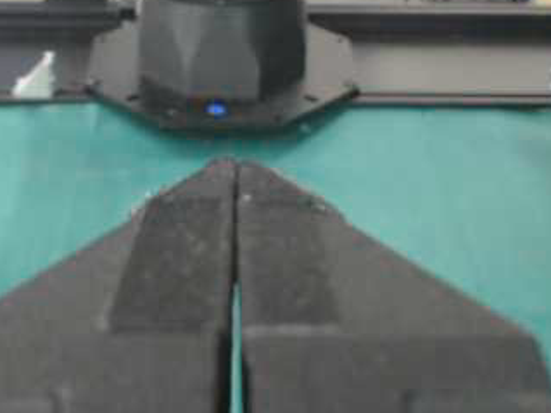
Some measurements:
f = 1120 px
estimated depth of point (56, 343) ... 3.6 inches
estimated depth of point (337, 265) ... 4.4 inches
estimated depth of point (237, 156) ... 30.0 inches
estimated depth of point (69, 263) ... 4.3 inches
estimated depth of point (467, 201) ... 28.5 inches
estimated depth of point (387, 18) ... 37.4 inches
